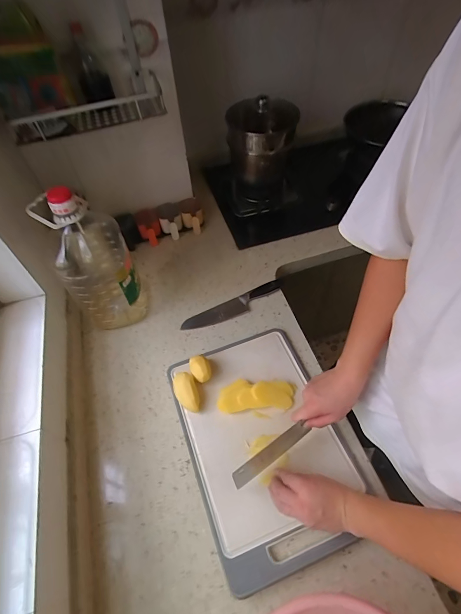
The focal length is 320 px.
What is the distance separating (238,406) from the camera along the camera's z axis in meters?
0.663

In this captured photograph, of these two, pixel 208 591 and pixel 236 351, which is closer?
pixel 208 591

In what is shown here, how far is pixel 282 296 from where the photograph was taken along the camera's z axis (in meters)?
0.838

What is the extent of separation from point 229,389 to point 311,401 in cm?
18.7

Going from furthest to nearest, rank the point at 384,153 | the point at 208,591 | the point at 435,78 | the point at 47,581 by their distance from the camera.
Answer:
the point at 208,591
the point at 47,581
the point at 384,153
the point at 435,78

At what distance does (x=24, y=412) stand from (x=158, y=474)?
0.869 feet

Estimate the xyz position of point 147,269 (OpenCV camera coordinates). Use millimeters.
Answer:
(-236, -107, 920)

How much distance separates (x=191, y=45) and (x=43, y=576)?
1106 millimetres

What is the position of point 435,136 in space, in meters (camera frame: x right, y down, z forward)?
(0.176, -0.147, 0.278)

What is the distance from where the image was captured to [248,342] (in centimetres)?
76.6

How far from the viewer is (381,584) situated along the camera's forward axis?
0.514m

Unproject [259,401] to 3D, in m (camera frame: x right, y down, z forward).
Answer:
(0.059, 0.195, 0.667)

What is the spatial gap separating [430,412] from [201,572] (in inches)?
18.02

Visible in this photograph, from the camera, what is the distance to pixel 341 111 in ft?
3.597

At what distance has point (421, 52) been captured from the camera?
1020mm

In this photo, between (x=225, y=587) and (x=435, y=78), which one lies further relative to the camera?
(x=225, y=587)

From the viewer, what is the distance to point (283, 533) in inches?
21.73

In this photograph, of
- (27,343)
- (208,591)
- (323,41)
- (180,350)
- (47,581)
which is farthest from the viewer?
(323,41)

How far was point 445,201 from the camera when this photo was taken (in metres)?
0.281

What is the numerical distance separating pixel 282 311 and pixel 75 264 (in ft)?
1.571

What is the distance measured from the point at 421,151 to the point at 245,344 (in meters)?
0.534

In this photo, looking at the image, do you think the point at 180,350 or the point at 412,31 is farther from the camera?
the point at 412,31

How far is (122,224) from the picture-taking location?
0.894 m
